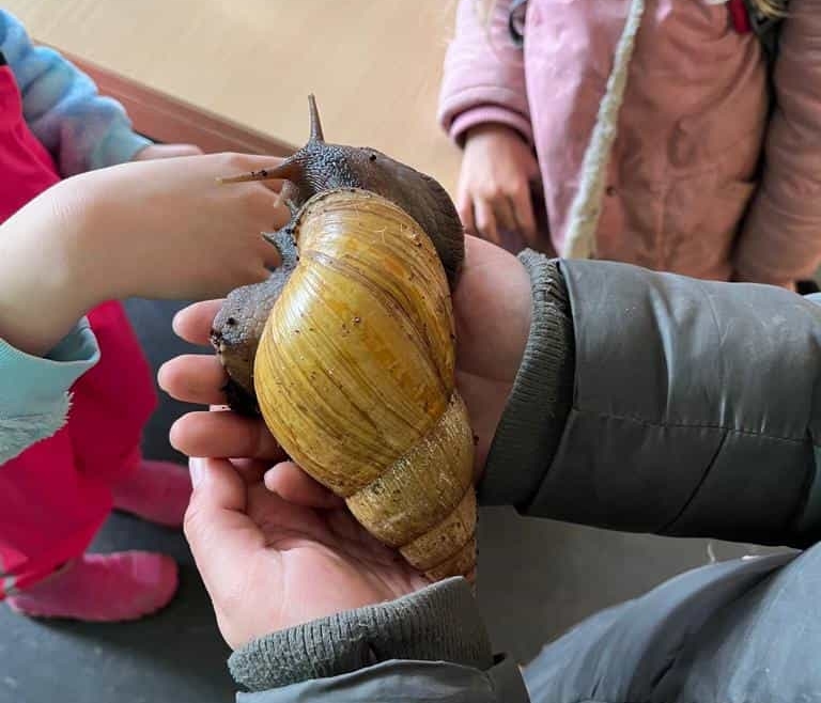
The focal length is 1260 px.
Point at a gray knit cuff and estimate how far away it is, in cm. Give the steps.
Location: (371, 638)
Edges: (230, 666), (480, 616)
Size in pixels = √((480 − 230)² + (666 − 616)²) = 255 px
Physical size ≈ 10.1 cm
Distance from the camera = focal length × physical size / size in pixels = 1260 × 10.1 / 255 = 49.9 cm
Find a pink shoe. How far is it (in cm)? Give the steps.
Location: (103, 588)
Edges: (9, 603), (175, 577)
Size in pixels = √((175 − 9)² + (603 − 577)²) = 168 px
Physical size ≈ 12.0 cm
Distance from the camera = focal length × physical size / size in pixels = 1260 × 12.0 / 168 = 90.0 cm
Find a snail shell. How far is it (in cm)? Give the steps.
Location: (372, 377)
Edges: (327, 191), (430, 576)
Size in pixels = √((430 − 327)² + (576 − 191)²) = 399 px
Physical size ≈ 17.1 cm
Distance from the camera = focal length × physical size / size in pixels = 1260 × 17.1 / 399 = 54.0 cm
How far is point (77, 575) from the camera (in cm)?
88.8
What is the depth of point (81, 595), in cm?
88.6
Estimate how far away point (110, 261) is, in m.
0.642
